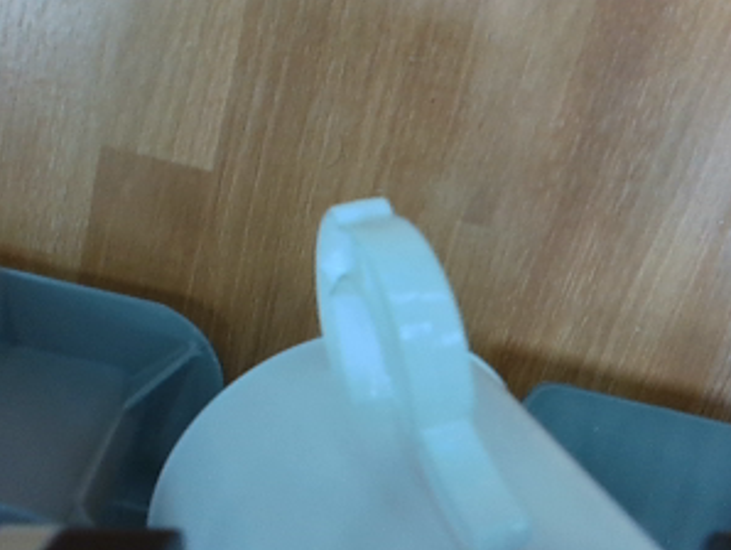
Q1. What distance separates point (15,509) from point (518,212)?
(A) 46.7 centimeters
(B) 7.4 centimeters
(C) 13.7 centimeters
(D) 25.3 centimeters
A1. (C)

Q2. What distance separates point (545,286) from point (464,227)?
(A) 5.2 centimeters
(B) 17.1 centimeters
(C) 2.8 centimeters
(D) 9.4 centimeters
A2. (C)

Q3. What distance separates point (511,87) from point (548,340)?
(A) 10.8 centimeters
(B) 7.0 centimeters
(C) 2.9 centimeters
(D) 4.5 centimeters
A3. (B)

